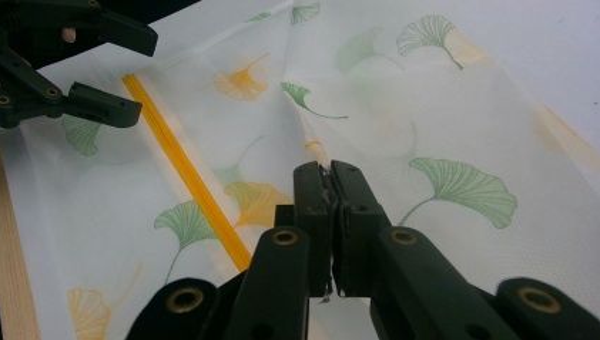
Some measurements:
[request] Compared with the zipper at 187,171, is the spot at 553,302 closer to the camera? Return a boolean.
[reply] True
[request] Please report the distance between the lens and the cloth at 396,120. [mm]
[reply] 226 mm
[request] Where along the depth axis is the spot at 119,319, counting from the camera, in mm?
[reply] 170 mm
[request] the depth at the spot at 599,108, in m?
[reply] 0.215 m
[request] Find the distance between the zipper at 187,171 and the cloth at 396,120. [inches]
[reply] 6.1 in
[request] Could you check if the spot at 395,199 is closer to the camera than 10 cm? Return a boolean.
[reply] False
